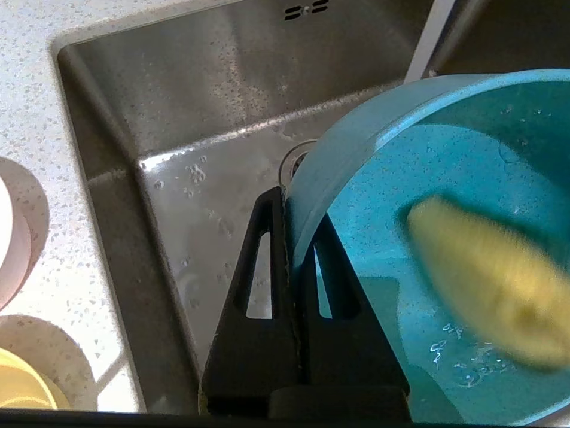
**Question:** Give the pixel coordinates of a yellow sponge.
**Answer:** <497, 286>

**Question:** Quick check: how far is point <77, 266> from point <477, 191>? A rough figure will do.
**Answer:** About 25 centimetres apart.

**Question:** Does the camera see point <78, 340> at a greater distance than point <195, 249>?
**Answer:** no

